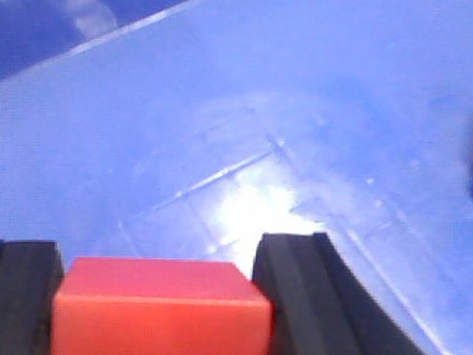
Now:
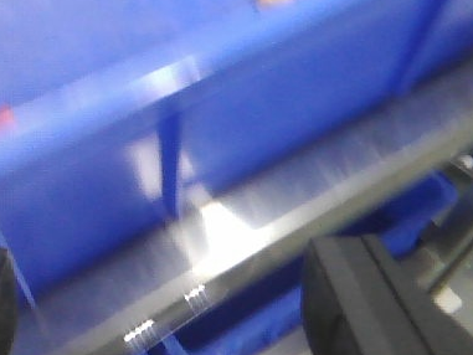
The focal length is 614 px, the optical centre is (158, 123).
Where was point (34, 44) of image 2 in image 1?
[112, 220]
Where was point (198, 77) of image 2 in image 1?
out of view
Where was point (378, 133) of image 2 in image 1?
out of view
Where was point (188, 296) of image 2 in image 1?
out of view
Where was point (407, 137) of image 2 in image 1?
out of view
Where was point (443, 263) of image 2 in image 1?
out of view
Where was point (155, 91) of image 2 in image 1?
out of view
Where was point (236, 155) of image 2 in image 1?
out of view
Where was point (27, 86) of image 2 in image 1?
hidden
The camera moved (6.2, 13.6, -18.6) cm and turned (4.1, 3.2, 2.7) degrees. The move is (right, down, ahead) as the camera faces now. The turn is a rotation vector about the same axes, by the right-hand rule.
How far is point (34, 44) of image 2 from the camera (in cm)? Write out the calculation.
In image 1: (112, 220)
Lens distortion: small
Without the rotation = (112, 220) rotated by (-4.1, -3.2, -2.7) degrees = (82, 269)
Disparity in y = 269 - 44 = 225 px
Pixels from centre = 269 - 123 = 146 px
Depth = (focal length · move down - pixels from centre · move ahead) / disparity = (614 · 13.6 - 146 · (-18.6)) / 225 = (8350.4 - (-2715.6)) / 225 = 11066 / 225 = 49.2 cm
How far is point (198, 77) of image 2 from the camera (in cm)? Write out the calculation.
In image 1: out of view, so can't triangulate
Depth by eye ≈ 25.8 cm
